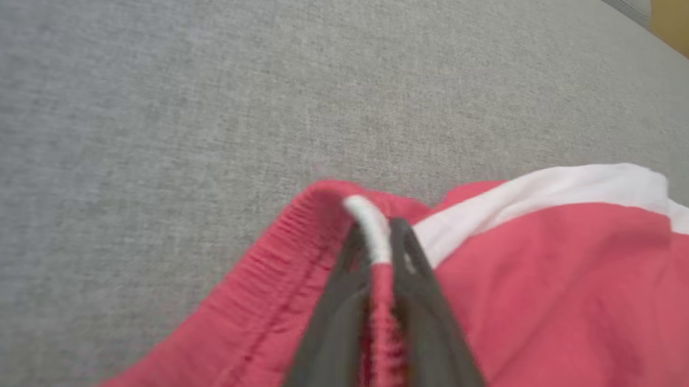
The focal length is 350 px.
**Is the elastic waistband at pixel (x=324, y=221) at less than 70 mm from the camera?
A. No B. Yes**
A

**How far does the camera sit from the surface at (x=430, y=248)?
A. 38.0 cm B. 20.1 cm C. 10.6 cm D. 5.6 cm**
C

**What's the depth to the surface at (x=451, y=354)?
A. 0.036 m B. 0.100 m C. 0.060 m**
C

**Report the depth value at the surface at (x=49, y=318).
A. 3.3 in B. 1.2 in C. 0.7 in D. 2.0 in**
A

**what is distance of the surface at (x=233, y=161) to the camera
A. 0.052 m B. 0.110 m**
B

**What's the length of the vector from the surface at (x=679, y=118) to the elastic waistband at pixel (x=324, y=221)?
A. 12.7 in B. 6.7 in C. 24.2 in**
A

